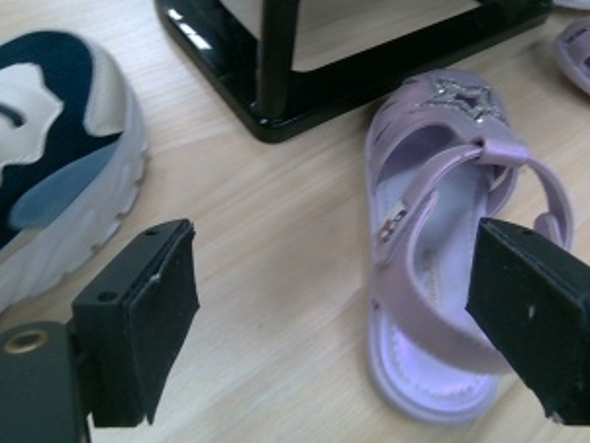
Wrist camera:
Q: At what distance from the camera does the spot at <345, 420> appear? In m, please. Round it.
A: I'd estimate 0.16 meters.
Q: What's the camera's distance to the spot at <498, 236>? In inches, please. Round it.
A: Around 4 inches.
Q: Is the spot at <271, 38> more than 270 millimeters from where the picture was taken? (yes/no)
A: no
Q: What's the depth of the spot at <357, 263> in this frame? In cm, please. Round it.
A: About 20 centimeters from the camera.
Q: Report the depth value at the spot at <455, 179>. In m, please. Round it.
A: The camera is 0.21 meters from the spot at <455, 179>.
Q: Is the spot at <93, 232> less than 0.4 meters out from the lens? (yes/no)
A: yes
